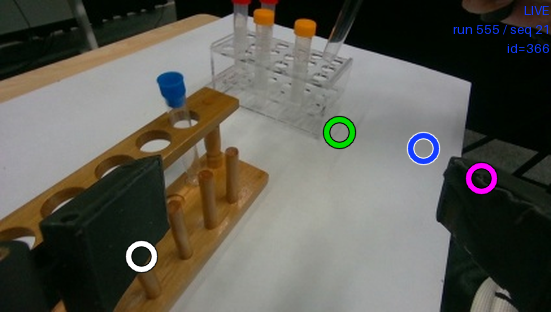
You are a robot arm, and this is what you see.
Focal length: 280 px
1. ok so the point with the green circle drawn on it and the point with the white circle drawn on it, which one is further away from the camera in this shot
The point with the green circle drawn on it.
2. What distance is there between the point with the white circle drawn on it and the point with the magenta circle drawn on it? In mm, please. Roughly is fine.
Approximately 91 millimetres.
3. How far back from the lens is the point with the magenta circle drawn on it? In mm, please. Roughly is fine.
Approximately 72 millimetres.
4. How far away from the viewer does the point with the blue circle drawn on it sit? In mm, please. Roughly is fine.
Approximately 338 millimetres.
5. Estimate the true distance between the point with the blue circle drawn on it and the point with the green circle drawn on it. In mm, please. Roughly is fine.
Approximately 101 millimetres.
